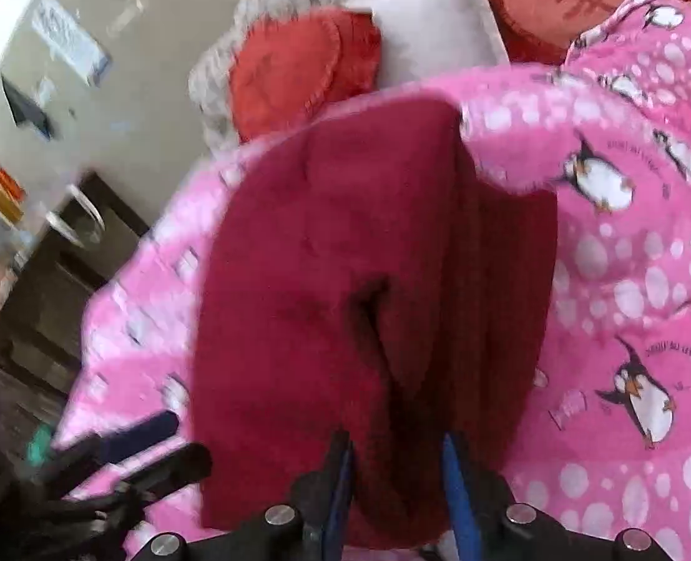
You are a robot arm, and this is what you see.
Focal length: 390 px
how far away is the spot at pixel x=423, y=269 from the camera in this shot Roughly 5.7 inches from the viewpoint.
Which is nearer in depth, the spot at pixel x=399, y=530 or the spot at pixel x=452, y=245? The spot at pixel x=399, y=530, by the look of it.
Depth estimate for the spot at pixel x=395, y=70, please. The camera is 23.6 inches from the spot at pixel x=395, y=70.
